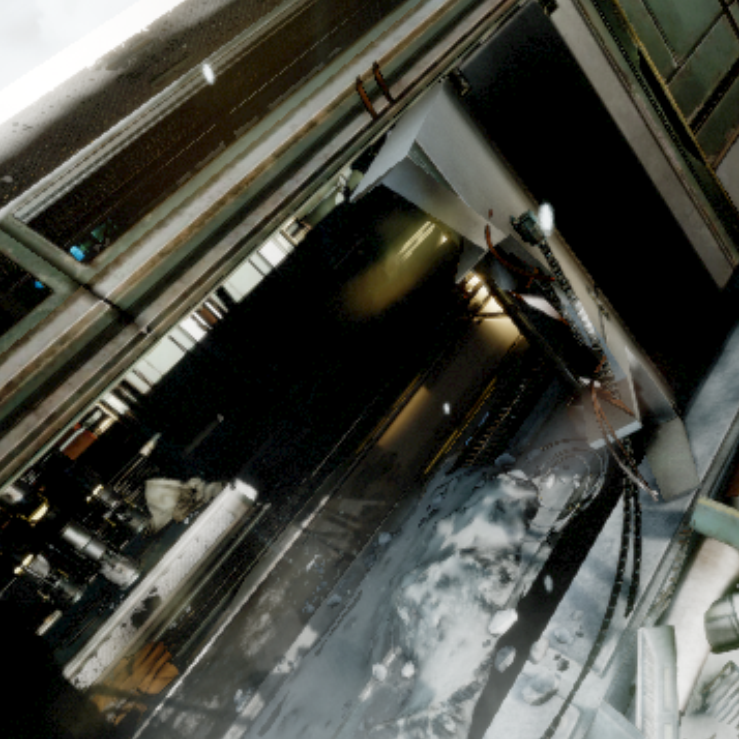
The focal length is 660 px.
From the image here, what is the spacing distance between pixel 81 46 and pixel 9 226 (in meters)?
2.79

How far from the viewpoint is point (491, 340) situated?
8.31 metres

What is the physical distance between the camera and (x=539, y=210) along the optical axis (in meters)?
3.88

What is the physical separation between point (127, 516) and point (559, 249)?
25.1 ft

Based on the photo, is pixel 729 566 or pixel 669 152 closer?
pixel 729 566

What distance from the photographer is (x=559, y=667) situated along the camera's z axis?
3.68 meters

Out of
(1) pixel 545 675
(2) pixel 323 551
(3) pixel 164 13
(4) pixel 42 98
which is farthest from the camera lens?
(2) pixel 323 551

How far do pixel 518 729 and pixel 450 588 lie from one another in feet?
3.45

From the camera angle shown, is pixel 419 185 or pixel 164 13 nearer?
pixel 419 185

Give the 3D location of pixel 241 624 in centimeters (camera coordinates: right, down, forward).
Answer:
(-129, 273, 770)

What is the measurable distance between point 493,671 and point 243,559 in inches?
208

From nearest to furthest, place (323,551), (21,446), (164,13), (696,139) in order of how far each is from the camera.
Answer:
(21,446)
(696,139)
(164,13)
(323,551)

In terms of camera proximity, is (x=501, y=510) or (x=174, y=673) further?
(x=174, y=673)

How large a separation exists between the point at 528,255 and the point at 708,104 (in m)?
2.66

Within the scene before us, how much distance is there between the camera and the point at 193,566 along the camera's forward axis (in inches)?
371

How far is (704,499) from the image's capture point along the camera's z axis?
3.55m

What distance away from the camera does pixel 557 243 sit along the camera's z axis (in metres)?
3.85

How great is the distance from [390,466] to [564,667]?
4.28 meters

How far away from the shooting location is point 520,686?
382cm

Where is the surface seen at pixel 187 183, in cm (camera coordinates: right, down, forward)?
(-94, -101, 373)

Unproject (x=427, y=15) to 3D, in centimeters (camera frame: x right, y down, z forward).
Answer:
(39, -230, 416)

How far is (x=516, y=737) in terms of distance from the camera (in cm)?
361

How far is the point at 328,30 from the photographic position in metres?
9.33
